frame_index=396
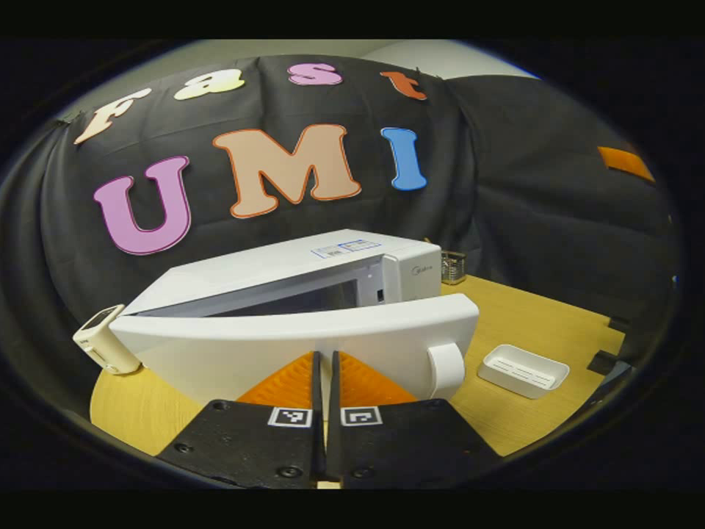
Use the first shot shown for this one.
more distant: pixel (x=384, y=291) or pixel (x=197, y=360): Pixel (x=384, y=291).
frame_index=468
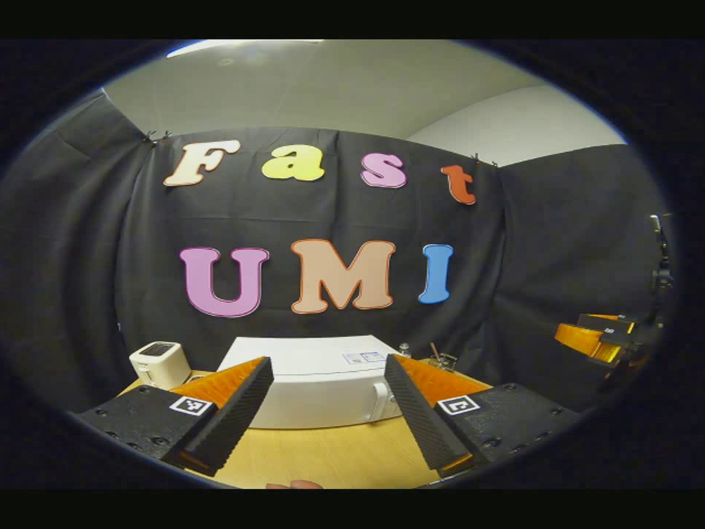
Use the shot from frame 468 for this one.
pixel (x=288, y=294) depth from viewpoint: 71 cm.
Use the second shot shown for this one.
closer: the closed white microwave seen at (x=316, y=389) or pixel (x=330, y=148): The closed white microwave seen at (x=316, y=389).
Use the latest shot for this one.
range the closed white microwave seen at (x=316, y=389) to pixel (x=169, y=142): 106 cm.
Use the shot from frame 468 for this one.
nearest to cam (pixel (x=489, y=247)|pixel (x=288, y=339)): Pixel (x=288, y=339).
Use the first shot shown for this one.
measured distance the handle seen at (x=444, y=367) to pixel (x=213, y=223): 55 cm.
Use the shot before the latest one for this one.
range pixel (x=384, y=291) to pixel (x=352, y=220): 40 cm.
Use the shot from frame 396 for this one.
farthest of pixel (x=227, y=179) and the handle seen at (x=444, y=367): Pixel (x=227, y=179).
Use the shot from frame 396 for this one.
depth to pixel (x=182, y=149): 38 cm.
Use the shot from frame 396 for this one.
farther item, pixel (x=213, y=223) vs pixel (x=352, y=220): Pixel (x=352, y=220).
